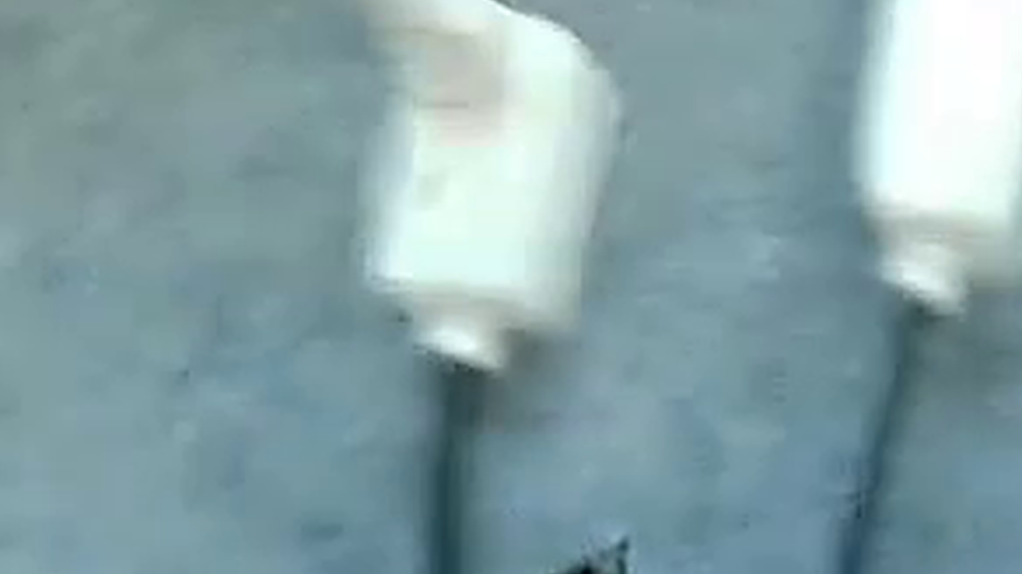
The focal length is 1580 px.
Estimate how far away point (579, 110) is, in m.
0.259
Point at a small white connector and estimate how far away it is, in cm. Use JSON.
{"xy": [502, 113], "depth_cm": 24.8}
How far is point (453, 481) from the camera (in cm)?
25.6
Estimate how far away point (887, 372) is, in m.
0.233
